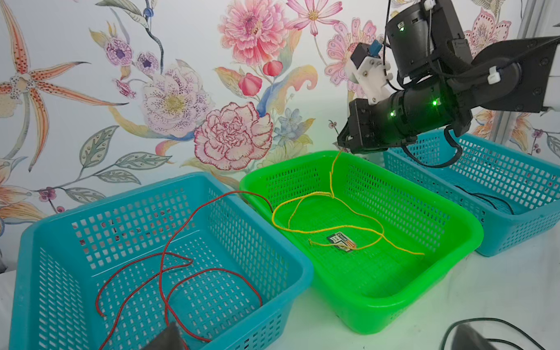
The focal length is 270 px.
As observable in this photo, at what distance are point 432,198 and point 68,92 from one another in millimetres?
604

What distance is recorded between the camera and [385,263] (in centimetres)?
43.5

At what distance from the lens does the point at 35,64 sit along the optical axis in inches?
18.38

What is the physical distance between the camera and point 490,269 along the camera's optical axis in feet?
1.326

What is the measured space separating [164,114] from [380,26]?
0.454 metres

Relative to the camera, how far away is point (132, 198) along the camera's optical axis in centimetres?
50.3

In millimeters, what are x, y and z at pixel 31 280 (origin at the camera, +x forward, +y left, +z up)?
(345, 272, -111)

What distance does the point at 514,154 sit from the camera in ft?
1.772

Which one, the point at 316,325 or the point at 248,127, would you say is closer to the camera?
the point at 316,325

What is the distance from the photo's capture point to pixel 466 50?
268 millimetres

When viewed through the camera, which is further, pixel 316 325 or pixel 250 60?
pixel 250 60

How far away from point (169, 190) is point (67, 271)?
17.5 cm

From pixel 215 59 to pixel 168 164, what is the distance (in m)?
0.206

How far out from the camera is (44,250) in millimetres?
424

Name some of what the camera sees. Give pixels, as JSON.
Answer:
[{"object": "yellow cables", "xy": [328, 229]}]

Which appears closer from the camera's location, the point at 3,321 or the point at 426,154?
the point at 3,321

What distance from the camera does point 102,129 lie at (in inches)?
20.50

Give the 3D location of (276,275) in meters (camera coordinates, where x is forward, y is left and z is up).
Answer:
(0.364, 0.001, -0.124)
